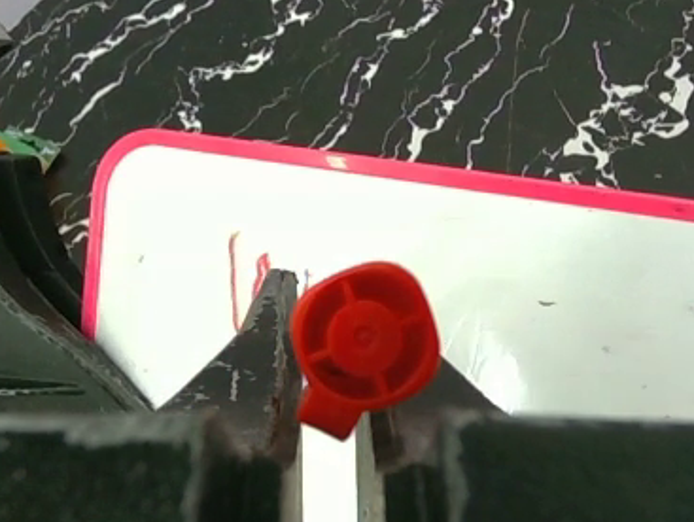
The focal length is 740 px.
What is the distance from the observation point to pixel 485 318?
0.740 ft

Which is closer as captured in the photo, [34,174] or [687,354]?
[687,354]

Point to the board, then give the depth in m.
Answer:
(641, 328), 0.208 m

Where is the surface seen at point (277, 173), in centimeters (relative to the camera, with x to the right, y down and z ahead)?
(-2.3, -2.9, 24.5)

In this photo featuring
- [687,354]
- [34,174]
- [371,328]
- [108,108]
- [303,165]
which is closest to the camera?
[371,328]

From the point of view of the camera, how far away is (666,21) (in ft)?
1.55

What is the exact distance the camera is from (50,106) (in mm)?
565

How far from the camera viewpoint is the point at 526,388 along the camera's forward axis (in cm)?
22.3

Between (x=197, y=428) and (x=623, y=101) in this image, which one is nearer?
(x=197, y=428)

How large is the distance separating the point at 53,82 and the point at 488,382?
48.2cm

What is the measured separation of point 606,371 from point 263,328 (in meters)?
0.13

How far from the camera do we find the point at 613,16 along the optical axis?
1.590 feet

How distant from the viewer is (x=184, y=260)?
0.26 meters

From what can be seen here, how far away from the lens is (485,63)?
19.23 inches

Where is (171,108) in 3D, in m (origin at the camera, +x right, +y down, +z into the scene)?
(-0.128, -0.111, 0.533)

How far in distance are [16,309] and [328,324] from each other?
19.8 centimetres

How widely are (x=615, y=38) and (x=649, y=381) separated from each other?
1.090ft

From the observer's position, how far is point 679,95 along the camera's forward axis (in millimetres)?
440
